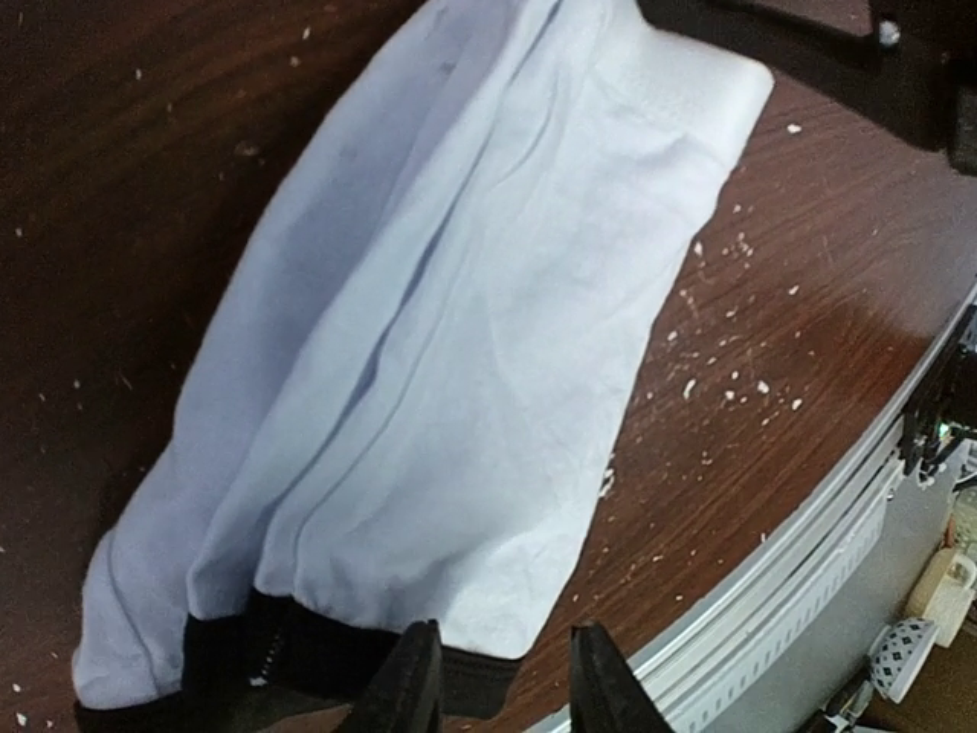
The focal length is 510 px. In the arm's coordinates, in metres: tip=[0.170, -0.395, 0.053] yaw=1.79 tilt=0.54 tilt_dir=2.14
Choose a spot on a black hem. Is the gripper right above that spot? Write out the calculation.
Black hem: pixel (243, 660)
Going straight down, the gripper lands at: (428, 542)
Error right in the picture ≈ -0.053 m
Error up in the picture ≈ -0.006 m
Picture right, in the arm's axes = (cos(yaw), sin(yaw)) = (cos(1.79), sin(1.79)) = (-0.217, 0.976)
Picture up, in the arm's axes = (-sin(yaw), cos(yaw)) = (-0.976, -0.217)
Move = error right × picture right + error up × picture up = -0.053 × (-0.217, 0.976) + (-0.006) × (-0.976, -0.217) = (0.017, -0.050) m
Target = tip + move = (0.170, -0.395) + (0.017, -0.050) = (0.187, -0.445) m
Length of the move = √(0.017² + (-0.050)²) = 0.053 m
Lined up (within 0.02 m)? 0.053 ≥ 0.02, so no
